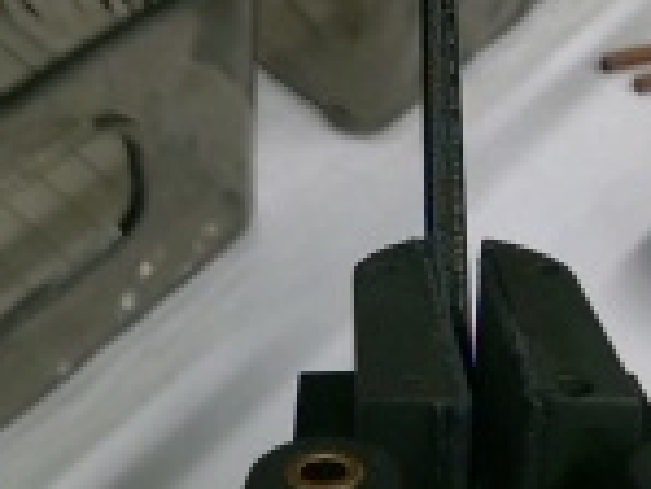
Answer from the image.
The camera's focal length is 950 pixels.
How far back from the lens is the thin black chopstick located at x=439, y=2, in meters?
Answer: 0.134 meters
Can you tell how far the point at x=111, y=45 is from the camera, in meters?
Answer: 0.141 meters
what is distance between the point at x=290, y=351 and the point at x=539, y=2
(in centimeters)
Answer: 13.2 centimeters
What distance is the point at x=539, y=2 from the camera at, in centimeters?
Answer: 26.7 centimeters
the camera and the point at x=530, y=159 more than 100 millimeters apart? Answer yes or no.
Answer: Yes
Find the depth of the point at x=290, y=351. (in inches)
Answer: 7.9 inches
